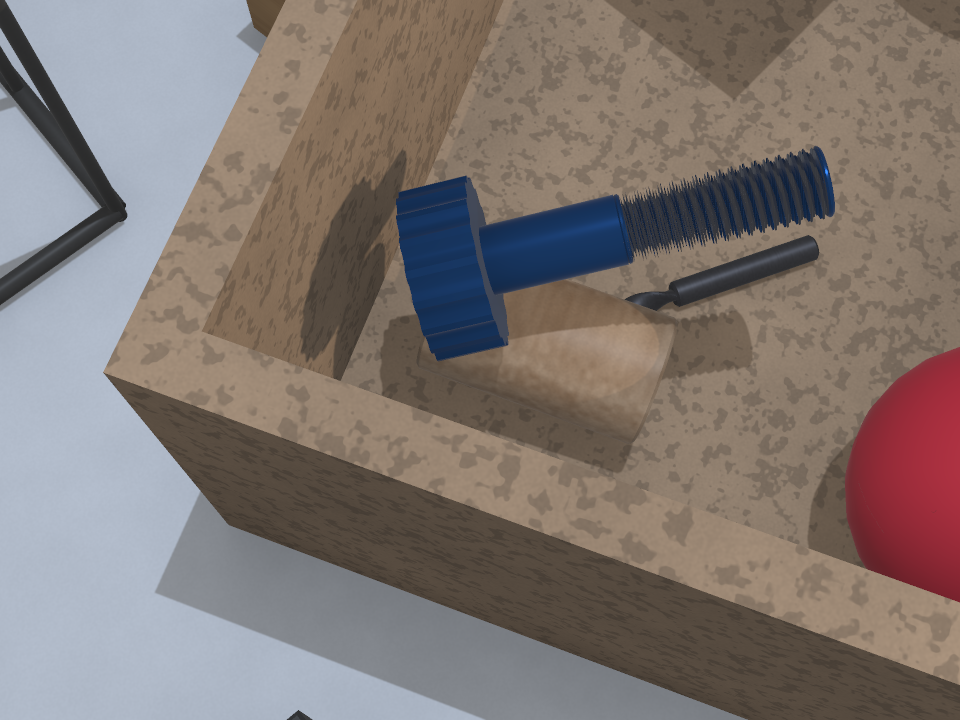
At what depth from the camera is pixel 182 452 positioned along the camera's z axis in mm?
272

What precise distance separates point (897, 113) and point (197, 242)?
0.223 metres

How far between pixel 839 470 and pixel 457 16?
15.0cm

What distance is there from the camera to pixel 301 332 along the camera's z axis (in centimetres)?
29.7

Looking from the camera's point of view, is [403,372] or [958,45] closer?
[403,372]

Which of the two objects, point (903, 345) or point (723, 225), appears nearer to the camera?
point (723, 225)

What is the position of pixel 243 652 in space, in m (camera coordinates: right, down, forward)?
(-0.058, 0.072, 0.332)

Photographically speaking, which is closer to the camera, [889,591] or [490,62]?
[889,591]

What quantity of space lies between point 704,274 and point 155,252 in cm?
14.8

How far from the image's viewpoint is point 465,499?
22.2cm

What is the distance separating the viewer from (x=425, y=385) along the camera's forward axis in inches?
13.85

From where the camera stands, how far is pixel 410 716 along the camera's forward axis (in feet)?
1.074

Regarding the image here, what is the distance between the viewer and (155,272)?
0.773 feet

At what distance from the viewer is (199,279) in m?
0.235

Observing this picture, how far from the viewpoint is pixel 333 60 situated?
0.252 meters

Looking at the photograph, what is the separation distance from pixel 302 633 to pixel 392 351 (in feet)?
0.248

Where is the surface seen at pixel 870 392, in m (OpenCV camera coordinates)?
(0.101, 0.008, 0.351)
